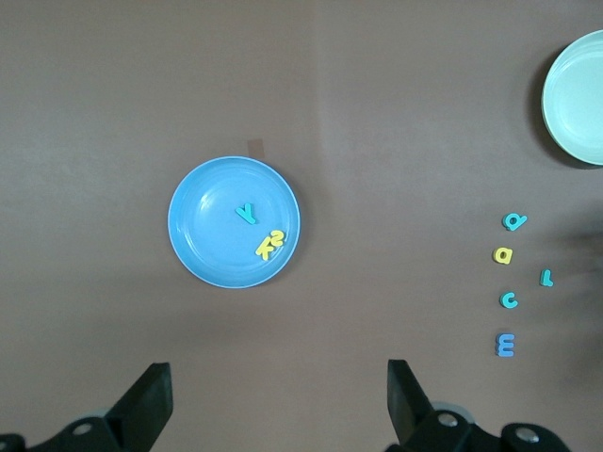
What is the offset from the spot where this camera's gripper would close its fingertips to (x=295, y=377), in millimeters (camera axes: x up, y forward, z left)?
(-174, 421, 4)

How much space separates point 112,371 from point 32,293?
0.583 ft

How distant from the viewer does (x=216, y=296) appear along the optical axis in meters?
0.576

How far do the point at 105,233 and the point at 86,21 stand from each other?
32.3 cm

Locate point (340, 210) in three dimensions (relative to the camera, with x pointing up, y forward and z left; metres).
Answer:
(0.031, 0.568, -0.056)

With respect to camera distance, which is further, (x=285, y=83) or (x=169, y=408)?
(x=285, y=83)

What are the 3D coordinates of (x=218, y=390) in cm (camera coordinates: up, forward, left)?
(-25.9, 58.7, 13.9)

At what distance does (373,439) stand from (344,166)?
445 mm

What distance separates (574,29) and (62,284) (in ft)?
2.903

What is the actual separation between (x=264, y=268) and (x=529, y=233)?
0.420m

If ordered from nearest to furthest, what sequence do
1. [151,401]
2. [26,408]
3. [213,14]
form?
[151,401]
[213,14]
[26,408]

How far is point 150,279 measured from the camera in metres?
0.575

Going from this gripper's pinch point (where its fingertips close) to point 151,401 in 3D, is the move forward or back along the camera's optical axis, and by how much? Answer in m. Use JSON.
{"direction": "back", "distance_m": 0.035}

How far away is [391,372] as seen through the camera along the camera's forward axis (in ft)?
0.467

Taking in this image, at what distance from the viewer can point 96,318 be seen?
0.579 meters

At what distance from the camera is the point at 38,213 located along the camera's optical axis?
1.864 ft

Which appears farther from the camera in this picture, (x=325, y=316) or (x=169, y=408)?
(x=325, y=316)

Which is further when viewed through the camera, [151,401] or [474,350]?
[474,350]

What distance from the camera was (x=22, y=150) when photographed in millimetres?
562

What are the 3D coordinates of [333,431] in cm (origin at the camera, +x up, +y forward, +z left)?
(-32.9, 59.1, -4.7)

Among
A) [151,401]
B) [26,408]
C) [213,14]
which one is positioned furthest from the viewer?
[26,408]

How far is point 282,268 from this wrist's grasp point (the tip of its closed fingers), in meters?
0.411

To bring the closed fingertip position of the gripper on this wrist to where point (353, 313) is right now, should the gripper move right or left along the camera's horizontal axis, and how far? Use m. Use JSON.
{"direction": "right", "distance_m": 0.088}

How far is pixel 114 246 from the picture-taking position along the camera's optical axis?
1.875 feet

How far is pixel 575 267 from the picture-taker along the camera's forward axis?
0.573 m

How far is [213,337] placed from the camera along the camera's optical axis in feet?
1.906

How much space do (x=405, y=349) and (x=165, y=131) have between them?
1.673 feet
